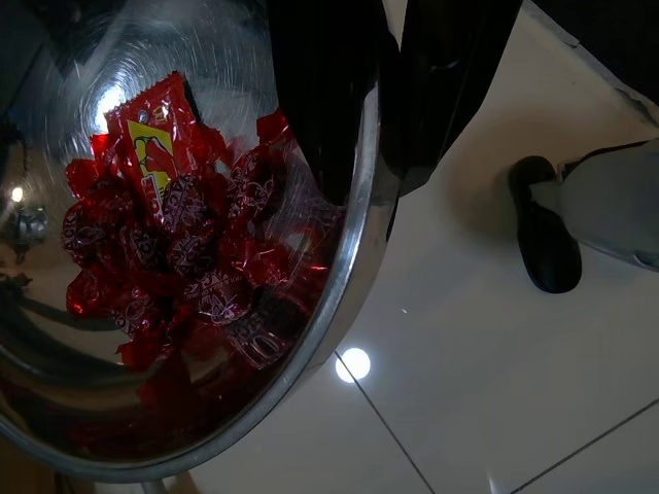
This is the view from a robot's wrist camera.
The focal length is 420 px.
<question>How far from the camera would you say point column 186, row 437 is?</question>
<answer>10.8 cm</answer>
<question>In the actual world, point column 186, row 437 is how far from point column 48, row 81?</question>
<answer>15.2 cm</answer>
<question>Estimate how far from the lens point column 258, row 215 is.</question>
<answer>13.3 cm</answer>
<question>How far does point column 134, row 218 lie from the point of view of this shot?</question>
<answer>14.8 cm</answer>
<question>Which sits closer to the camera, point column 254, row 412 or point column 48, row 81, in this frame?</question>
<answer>point column 254, row 412</answer>
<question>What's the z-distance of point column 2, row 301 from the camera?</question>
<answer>16.8 cm</answer>
